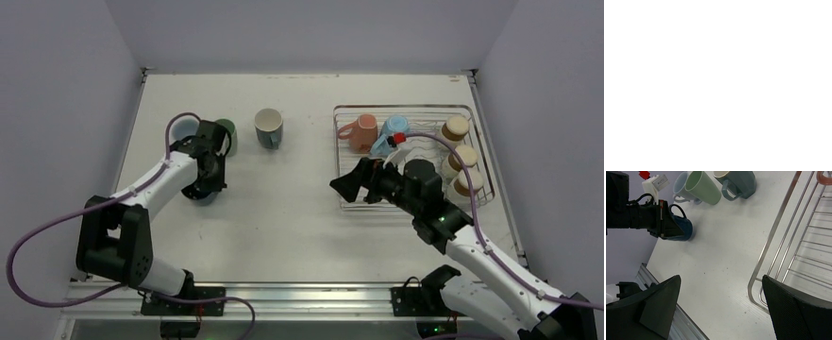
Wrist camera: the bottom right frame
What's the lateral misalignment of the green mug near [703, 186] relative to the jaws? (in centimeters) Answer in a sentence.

The horizontal offset in the image from the tool tip to the green mug near [703, 186] is 5.4 cm left.

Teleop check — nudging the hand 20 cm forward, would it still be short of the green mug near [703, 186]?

yes

